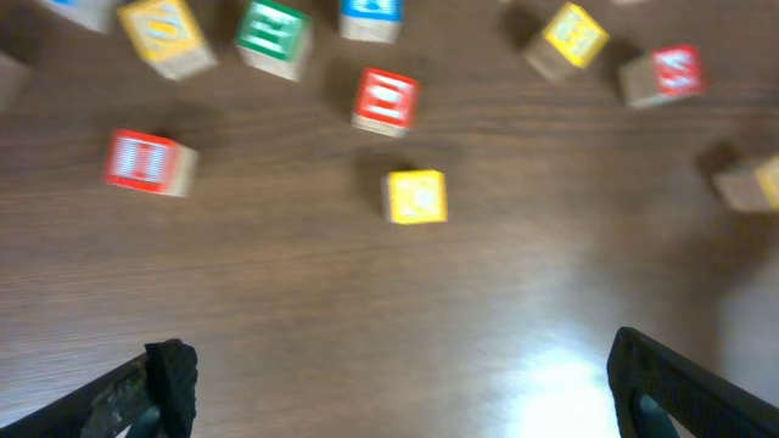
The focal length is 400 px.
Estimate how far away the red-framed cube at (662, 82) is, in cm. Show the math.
Actual size ≈ 3.5 cm
Opposite edges: (655, 51), (668, 102)
Size in the image = sqrt((668 - 655)^2 + (102 - 51)^2) = 53 px
Distance from the camera = focal length * actual size / size in the image = 400 * 3.5 / 53 = 26.4 cm
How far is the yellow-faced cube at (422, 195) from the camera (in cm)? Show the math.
Actual size ≈ 3.6 cm
Opposite edges: (385, 199), (445, 194)
Size in the image = sqrt((445 - 385)^2 + (199 - 194)^2) = 60 px
Distance from the camera = focal length * actual size / size in the image = 400 * 3.6 / 60 = 24.0 cm
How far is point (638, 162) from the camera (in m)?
0.293
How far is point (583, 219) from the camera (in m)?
0.287
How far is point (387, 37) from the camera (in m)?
0.255
